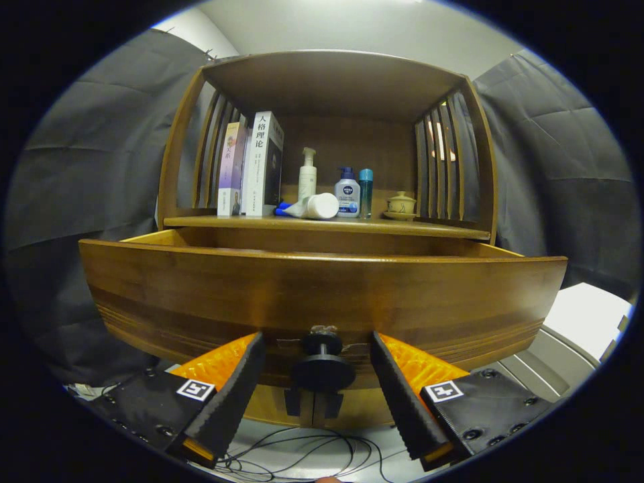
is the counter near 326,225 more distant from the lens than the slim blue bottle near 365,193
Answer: no
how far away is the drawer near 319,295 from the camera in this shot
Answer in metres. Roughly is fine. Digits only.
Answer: 0.13
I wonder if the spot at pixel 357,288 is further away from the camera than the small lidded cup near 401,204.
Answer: no
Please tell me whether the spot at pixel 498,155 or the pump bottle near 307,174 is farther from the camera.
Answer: spot at pixel 498,155
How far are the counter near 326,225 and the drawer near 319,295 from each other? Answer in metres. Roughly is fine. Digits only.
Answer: 0.17
